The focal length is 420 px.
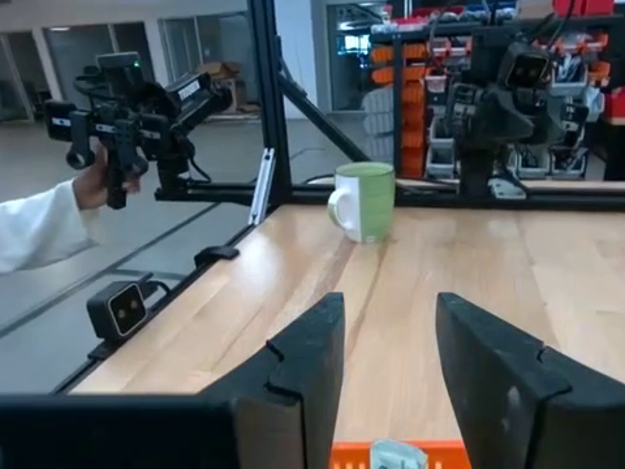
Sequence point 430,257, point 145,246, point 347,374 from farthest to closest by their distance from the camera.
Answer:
point 145,246 → point 430,257 → point 347,374

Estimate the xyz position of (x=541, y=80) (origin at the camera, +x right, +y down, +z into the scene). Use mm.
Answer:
(292, -197, 514)

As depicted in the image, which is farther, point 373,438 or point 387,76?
point 387,76

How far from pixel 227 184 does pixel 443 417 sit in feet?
2.242

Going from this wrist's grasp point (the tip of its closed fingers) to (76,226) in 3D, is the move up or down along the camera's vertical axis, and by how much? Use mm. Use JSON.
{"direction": "up", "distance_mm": 30}

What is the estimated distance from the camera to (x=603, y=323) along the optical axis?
1.277 ft

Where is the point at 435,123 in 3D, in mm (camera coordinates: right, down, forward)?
(731, -660, 2452)

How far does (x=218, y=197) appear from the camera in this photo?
0.868 m

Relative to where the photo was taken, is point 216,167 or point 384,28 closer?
point 384,28

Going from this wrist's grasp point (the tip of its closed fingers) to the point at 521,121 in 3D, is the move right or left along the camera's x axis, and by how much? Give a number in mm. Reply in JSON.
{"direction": "right", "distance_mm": 216}

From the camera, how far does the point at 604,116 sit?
74.25 inches

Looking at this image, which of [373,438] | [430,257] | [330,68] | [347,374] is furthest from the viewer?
[330,68]

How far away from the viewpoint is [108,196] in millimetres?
572

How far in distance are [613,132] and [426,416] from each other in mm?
2366

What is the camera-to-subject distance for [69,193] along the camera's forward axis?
1.821ft

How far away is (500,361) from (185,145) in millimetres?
829

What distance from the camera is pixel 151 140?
786 mm

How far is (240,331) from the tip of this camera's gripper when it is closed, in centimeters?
35.4

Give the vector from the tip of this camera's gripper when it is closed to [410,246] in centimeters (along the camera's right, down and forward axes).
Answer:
(12.0, -0.2, 48.2)

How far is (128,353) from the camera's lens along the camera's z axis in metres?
0.423

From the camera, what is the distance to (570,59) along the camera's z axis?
6.094 ft

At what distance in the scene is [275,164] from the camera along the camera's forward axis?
0.784 metres

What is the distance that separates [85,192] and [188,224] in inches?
107.62

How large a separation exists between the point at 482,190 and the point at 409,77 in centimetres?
191.8

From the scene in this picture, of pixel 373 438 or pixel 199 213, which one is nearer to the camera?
pixel 373 438

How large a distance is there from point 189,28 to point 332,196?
17.507ft

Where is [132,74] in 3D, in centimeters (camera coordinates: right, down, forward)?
(-30.4, -27.1, 74.3)
